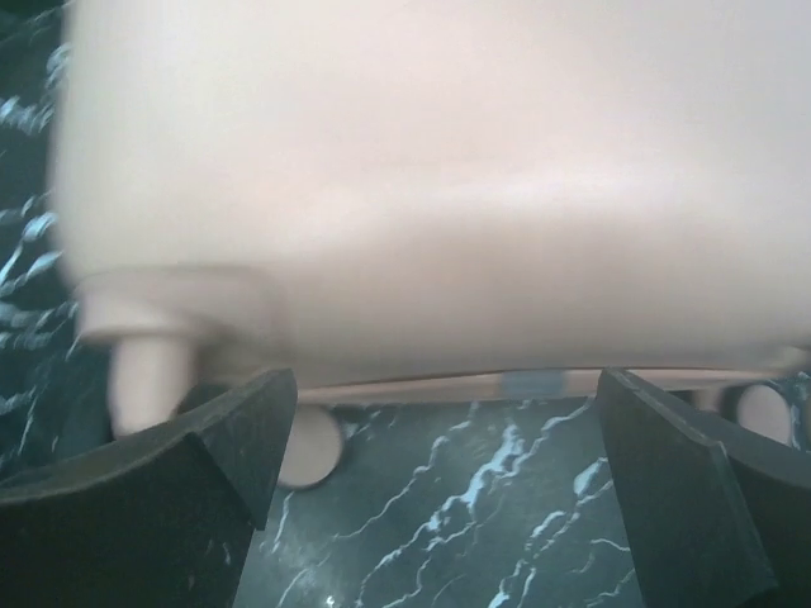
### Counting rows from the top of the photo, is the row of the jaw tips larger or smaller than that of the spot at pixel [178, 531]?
Smaller.

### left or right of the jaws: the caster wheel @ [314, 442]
Left.

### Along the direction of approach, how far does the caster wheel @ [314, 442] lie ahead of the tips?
Approximately 68 mm.

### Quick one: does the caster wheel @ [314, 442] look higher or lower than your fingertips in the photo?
Lower.

